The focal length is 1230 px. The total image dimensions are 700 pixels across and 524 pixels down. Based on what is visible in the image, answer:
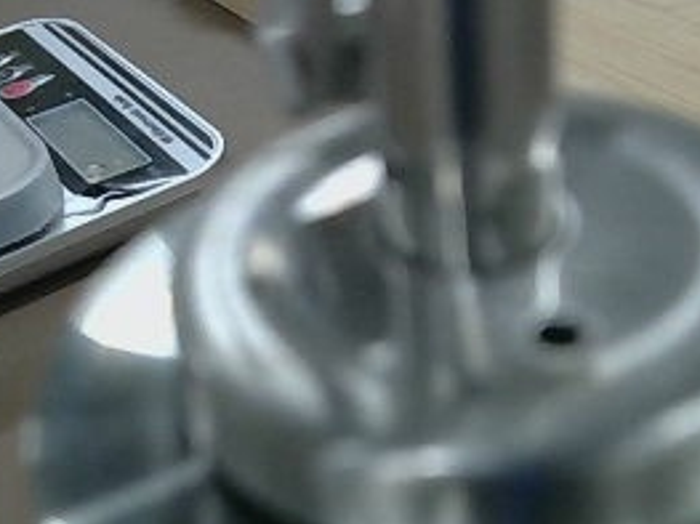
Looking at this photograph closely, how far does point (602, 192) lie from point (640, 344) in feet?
0.10

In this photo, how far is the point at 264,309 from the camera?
163 mm

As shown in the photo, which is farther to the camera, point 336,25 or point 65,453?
point 65,453

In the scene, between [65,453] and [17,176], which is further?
[17,176]

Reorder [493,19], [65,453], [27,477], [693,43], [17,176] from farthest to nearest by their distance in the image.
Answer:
[693,43] > [17,176] > [27,477] > [65,453] > [493,19]

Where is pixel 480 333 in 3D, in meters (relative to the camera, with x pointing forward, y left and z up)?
(0.156, -0.016, -0.009)

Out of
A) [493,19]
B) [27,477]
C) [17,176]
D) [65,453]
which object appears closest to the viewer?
[493,19]

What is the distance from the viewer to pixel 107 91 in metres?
0.42

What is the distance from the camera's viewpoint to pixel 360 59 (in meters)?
0.15

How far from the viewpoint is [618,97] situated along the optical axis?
1.259 feet

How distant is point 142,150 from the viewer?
383mm

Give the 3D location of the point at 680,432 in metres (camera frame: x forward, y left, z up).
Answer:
(0.148, -0.039, -0.020)

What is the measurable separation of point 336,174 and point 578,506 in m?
0.06

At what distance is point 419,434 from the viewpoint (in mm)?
148

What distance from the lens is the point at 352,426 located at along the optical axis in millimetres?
150

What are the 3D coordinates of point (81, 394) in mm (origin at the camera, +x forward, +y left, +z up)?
(187, 41, -20)

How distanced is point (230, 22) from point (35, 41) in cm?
8.2

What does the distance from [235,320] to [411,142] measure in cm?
3.5

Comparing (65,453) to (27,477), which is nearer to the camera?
(65,453)

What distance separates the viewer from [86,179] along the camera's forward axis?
14.58 inches

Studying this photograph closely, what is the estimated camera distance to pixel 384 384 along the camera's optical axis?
152 mm

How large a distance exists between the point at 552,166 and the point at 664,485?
0.137 feet

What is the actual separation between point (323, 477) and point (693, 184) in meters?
0.07
